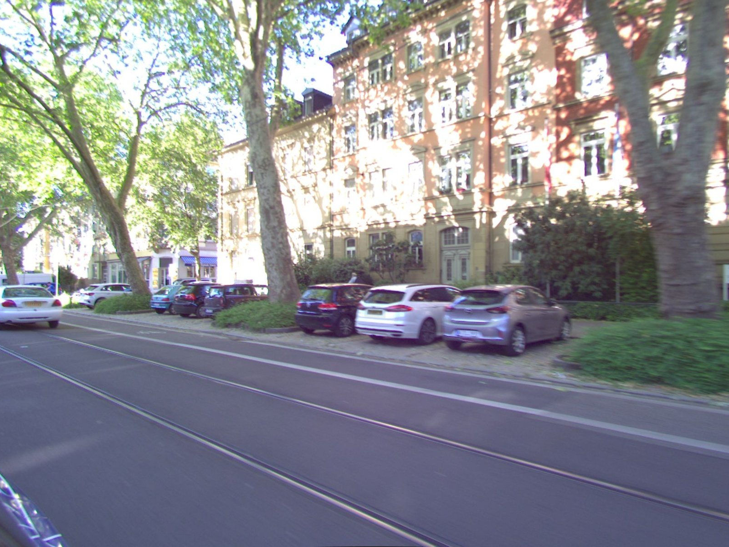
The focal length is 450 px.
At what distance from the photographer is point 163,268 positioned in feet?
161

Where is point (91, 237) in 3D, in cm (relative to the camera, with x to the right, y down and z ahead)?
(-3678, -478, 6226)

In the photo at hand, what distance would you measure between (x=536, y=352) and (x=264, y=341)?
719 centimetres

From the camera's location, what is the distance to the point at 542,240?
1695 centimetres

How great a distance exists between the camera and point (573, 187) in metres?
19.5

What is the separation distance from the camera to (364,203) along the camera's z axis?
2718cm

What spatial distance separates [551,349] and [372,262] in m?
17.6

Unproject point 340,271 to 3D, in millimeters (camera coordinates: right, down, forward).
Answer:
(-1258, -107, 23761)

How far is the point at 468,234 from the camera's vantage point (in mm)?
22534

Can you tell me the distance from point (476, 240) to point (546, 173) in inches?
209

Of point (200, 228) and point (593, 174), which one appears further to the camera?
point (200, 228)

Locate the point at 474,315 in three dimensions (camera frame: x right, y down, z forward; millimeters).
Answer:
(2286, 839, 9388)

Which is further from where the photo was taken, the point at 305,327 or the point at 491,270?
the point at 491,270

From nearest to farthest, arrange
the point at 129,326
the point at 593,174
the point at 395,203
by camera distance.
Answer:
the point at 129,326
the point at 593,174
the point at 395,203

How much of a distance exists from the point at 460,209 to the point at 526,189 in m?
3.30

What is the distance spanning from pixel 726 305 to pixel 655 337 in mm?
1708

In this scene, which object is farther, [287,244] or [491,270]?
[491,270]

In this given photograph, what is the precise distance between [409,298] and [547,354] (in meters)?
3.28

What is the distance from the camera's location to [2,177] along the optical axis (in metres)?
38.4

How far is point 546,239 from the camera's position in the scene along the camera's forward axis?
52.8 ft

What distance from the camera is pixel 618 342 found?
7.45 metres

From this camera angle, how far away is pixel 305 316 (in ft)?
41.9

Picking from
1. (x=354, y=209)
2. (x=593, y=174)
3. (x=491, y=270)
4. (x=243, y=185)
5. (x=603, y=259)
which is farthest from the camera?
(x=243, y=185)
